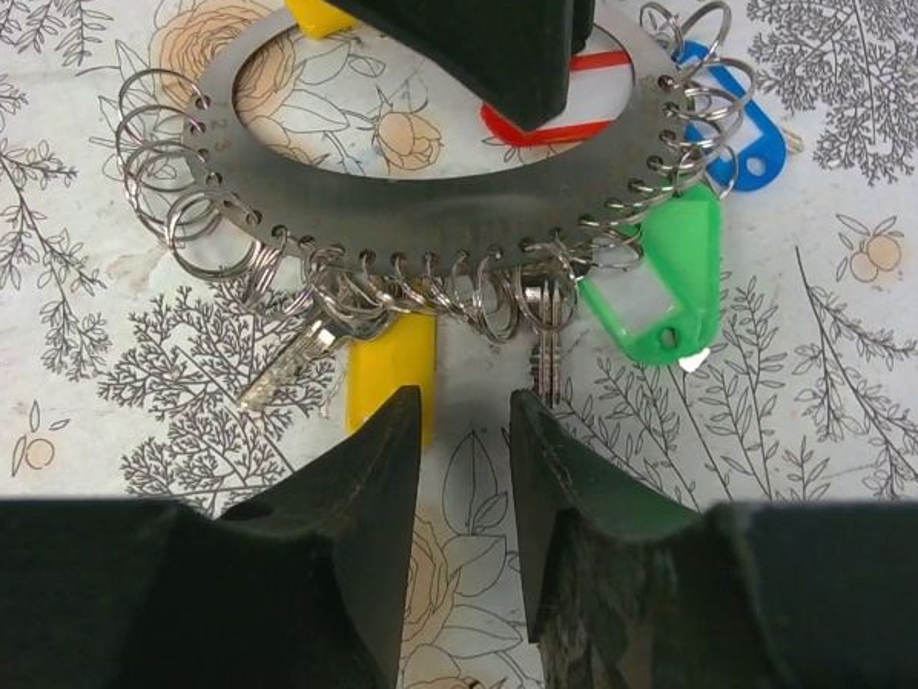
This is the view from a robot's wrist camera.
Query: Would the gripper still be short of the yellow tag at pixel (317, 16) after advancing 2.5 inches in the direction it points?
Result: yes
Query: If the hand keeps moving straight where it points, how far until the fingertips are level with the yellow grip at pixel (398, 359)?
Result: approx. 0.9 centimetres
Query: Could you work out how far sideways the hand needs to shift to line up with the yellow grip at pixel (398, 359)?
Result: left by 1.7 centimetres
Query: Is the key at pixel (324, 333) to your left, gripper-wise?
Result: yes
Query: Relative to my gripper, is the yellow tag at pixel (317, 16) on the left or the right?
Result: left
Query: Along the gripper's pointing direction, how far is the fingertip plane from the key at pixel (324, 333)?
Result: approx. 1.8 centimetres
